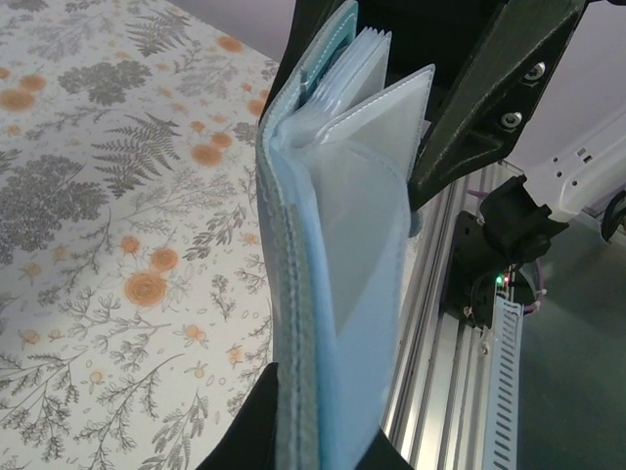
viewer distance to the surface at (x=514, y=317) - 22.9 inches
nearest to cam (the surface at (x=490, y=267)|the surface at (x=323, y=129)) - the surface at (x=323, y=129)
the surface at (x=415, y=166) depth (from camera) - 5.0 inches
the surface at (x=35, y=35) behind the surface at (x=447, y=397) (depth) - 4.2 inches
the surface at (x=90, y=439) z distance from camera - 13.2 inches
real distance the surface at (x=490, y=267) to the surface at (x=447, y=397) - 7.1 inches
